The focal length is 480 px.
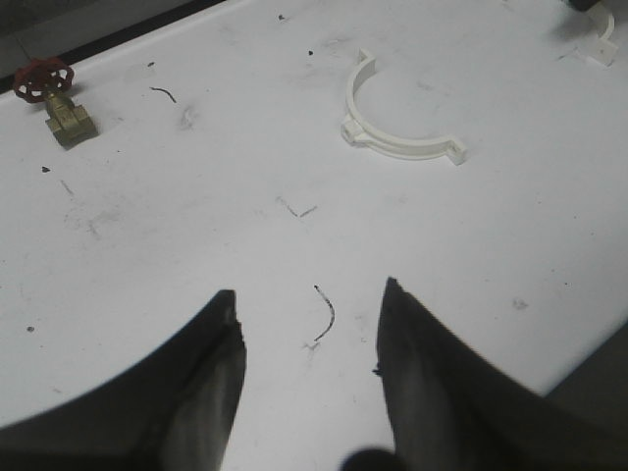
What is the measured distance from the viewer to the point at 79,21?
47.2cm

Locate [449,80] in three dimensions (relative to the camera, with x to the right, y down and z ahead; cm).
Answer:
(13.2, -13.0, 47.4)

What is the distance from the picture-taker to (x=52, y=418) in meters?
0.066

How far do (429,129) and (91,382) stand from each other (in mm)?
339

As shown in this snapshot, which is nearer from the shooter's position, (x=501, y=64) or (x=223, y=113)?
(x=223, y=113)

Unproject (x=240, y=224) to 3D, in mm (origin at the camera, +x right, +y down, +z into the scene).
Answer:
(-60, 9, 391)

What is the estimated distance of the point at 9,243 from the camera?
1.253 feet

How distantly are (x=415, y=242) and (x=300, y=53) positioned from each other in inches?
9.43

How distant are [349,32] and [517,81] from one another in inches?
6.97

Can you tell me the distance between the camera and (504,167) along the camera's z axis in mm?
419

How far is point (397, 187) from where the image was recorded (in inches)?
16.09

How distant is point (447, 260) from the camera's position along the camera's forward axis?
0.373 meters

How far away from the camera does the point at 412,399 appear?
0.097m

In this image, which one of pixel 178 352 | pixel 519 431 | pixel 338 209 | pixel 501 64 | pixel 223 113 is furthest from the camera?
pixel 501 64

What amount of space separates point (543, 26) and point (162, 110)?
1.327 ft

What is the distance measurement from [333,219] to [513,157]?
0.172 meters

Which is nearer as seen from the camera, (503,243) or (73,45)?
(503,243)

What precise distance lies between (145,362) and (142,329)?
28.3 cm

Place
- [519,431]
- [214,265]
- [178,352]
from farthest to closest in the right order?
[214,265] > [178,352] > [519,431]

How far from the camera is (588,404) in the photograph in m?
0.317

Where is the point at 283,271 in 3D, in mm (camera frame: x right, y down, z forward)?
(-24, 44, 369)

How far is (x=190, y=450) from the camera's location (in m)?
0.078

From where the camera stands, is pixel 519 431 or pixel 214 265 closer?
pixel 519 431
